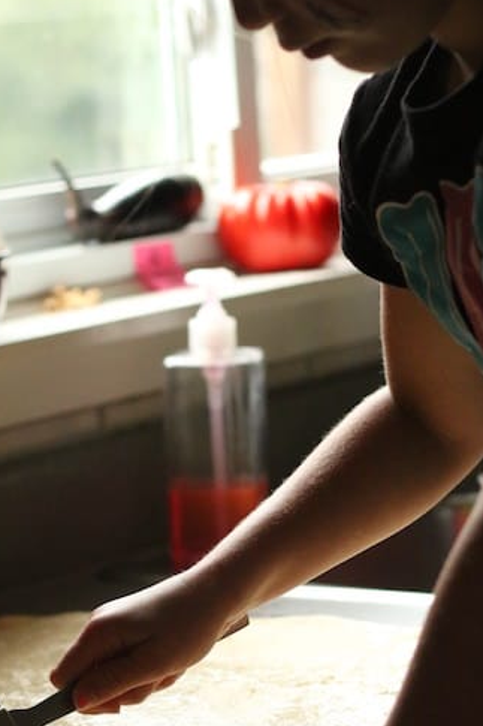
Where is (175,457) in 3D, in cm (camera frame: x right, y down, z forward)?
(-6, 9, 170)

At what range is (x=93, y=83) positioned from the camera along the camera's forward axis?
2.03m

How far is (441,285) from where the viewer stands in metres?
1.03

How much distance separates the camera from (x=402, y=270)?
1.08 meters

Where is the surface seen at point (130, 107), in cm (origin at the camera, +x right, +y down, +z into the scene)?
(-13, -29, 208)

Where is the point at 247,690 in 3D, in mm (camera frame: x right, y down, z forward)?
(4, 227, 1247)

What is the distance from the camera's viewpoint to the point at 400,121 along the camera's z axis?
1058 millimetres

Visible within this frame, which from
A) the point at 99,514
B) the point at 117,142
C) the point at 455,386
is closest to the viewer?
the point at 455,386

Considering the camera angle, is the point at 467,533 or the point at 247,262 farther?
the point at 247,262

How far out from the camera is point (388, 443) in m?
1.17

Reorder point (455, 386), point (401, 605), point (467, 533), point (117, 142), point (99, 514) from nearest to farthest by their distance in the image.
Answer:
point (467, 533)
point (455, 386)
point (401, 605)
point (99, 514)
point (117, 142)

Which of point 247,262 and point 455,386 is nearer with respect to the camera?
point 455,386

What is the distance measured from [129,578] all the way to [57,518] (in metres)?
0.10

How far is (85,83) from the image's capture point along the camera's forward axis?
6.61 feet

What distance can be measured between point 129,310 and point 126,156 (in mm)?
359

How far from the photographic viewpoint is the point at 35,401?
5.32 feet

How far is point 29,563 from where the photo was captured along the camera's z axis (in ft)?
5.42

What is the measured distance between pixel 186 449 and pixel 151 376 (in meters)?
0.09

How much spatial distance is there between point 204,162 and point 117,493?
20.5 inches

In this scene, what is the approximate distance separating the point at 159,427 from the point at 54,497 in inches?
6.0

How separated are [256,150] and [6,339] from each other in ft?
1.89

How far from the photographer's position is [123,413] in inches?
68.2

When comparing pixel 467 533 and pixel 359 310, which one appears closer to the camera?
pixel 467 533
